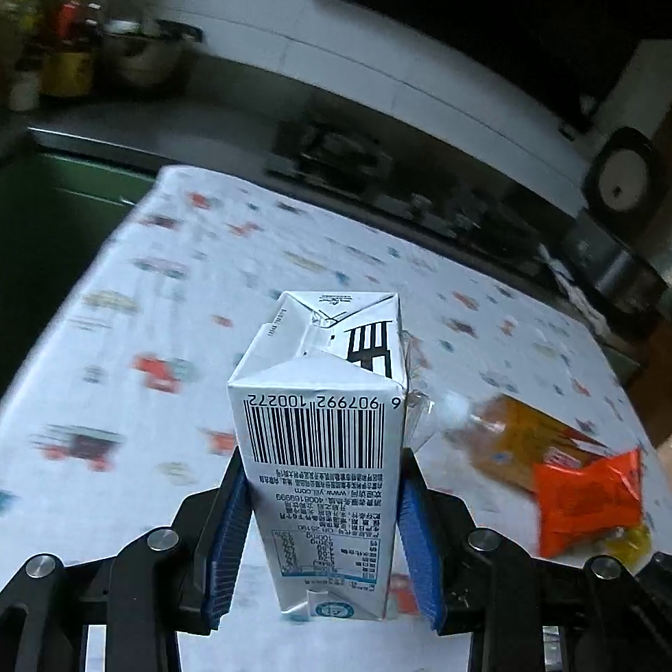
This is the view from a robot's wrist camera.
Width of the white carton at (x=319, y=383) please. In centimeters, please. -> 3.9 centimetres
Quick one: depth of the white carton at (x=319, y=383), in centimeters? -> 9.2 centimetres
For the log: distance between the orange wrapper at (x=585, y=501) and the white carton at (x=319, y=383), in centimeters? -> 28.8 centimetres
